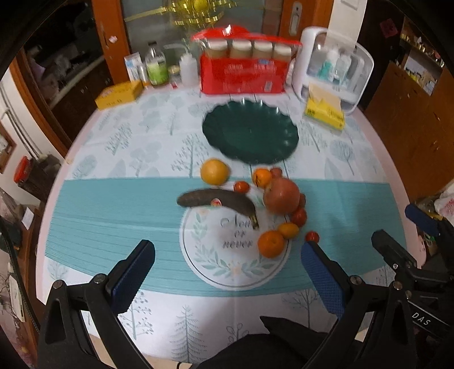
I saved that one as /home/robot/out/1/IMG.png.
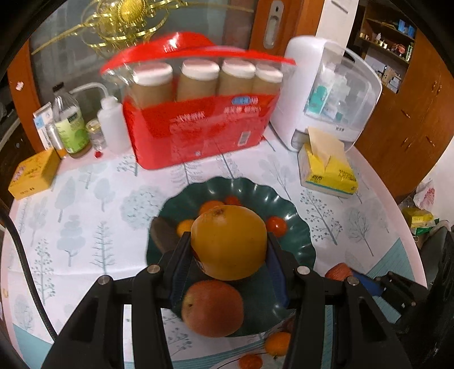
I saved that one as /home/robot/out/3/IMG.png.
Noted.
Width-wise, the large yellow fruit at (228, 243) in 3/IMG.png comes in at 4.8 cm.
